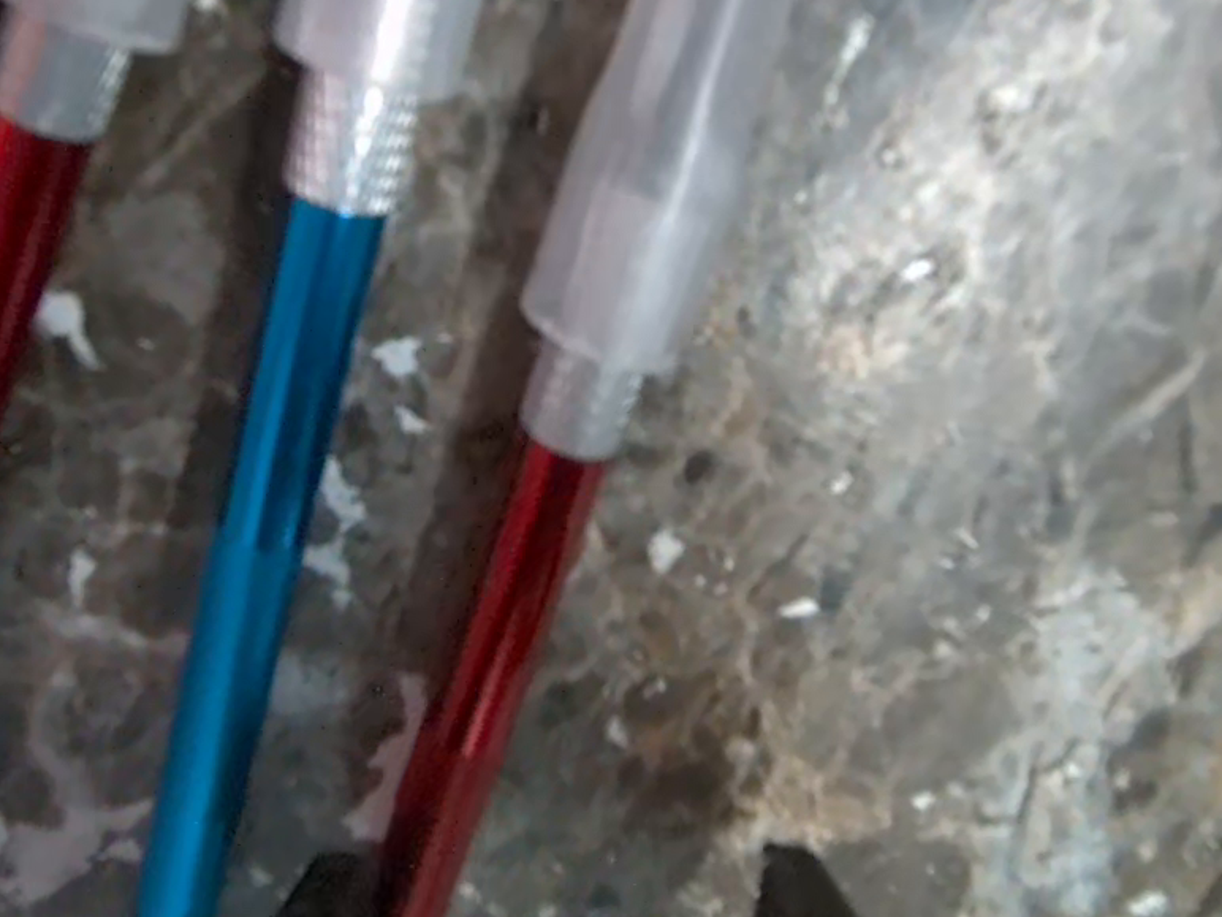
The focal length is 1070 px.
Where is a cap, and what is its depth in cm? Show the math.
Position in the image: (664, 143)
Edge pixels: (612, 53), (761, 106)
Size in the image = √((761 − 612)² + (106 − 53)²) = 158 px
True size ≈ 1.1 cm
Distance from the camera = focal length × true size / size in the image = 1070 × 1.1 / 158 = 7.4 cm
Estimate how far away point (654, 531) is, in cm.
9.3
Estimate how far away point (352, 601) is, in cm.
9.5
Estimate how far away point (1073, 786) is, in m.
0.104
